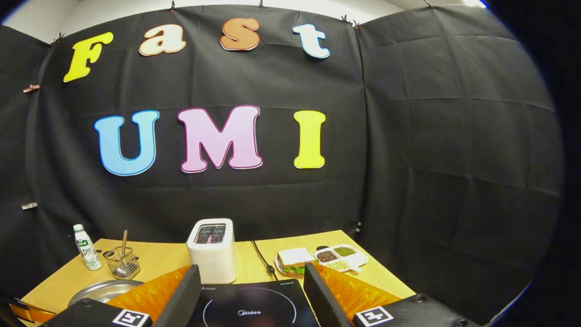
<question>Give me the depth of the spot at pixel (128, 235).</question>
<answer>75.9 cm</answer>
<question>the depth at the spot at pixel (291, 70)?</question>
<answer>102.2 cm</answer>
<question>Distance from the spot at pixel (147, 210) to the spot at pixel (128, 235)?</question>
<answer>20.2 cm</answer>
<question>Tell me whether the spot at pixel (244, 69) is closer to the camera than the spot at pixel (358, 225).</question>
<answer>yes</answer>
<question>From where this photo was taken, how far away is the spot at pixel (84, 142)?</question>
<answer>63.4 cm</answer>
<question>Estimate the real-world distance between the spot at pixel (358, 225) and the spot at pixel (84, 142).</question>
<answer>158.8 cm</answer>
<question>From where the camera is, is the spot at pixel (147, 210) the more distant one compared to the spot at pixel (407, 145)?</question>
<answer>no</answer>
